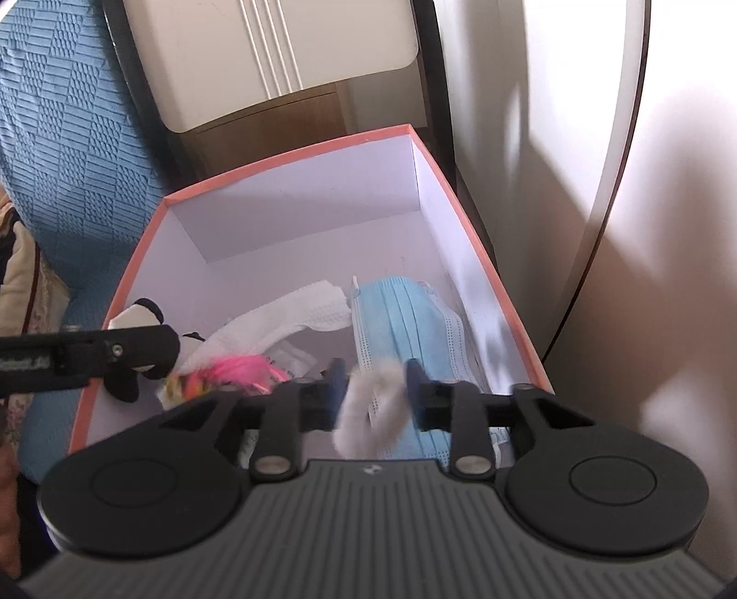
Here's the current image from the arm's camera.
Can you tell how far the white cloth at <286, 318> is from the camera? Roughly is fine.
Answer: Along the camera's viewing axis, the white cloth at <286, 318> is 11 inches out.
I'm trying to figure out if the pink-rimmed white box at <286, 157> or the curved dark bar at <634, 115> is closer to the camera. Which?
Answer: Between the pink-rimmed white box at <286, 157> and the curved dark bar at <634, 115>, the one closer to the camera is the curved dark bar.
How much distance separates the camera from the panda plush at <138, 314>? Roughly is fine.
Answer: In this image, the depth of the panda plush at <138, 314> is roughly 9 inches.
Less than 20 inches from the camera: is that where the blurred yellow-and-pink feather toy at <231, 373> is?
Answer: yes
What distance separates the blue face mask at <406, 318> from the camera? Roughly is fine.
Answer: Relative to the camera, the blue face mask at <406, 318> sits at a depth of 10 inches.
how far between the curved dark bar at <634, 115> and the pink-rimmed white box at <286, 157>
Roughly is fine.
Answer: The straight-line distance between the curved dark bar at <634, 115> and the pink-rimmed white box at <286, 157> is 13 inches.
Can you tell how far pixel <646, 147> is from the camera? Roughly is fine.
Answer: The distance from the camera to pixel <646, 147> is 7 inches.
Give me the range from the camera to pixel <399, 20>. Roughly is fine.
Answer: Pixel <399, 20> has a depth from the camera of 11 inches.
